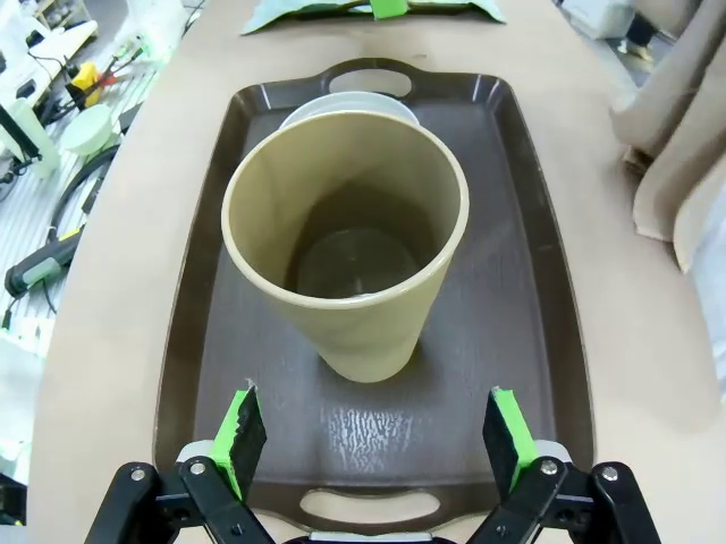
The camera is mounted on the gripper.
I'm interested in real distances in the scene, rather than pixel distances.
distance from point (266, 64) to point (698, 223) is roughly 0.490 m
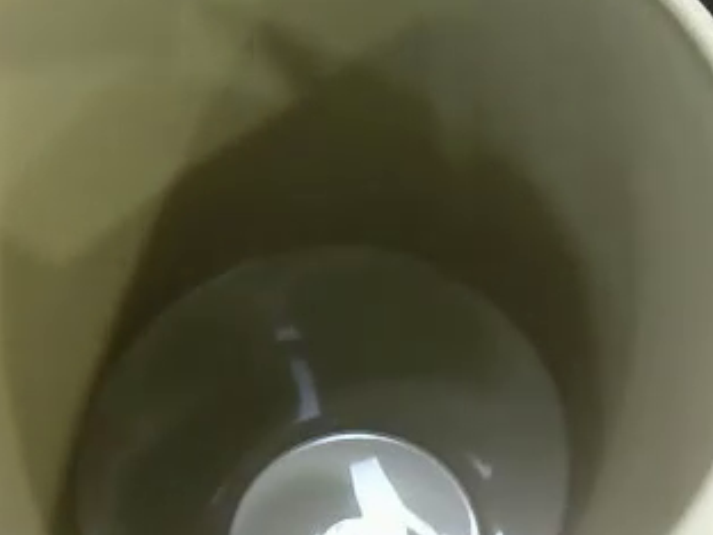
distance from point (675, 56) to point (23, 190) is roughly 0.095 m
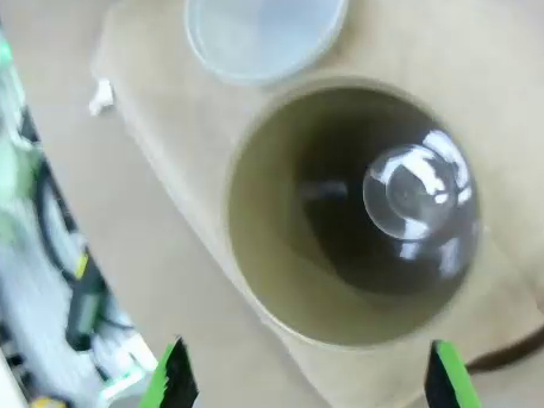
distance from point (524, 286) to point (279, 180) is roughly 0.178 m
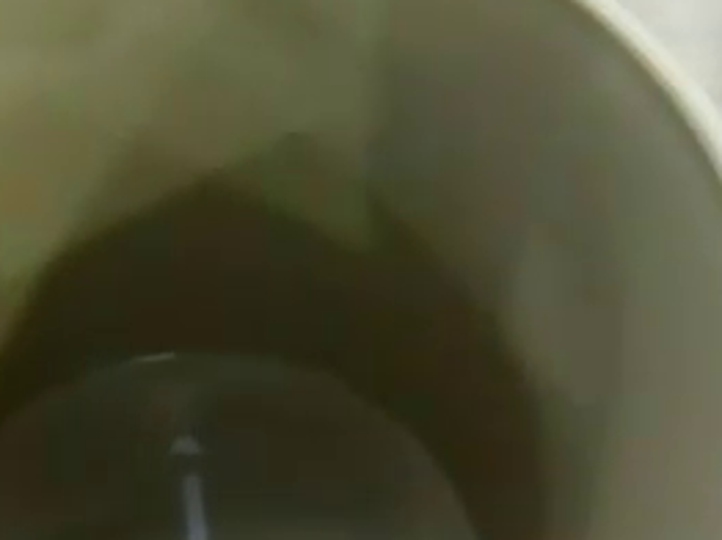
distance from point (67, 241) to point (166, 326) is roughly 0.024 m
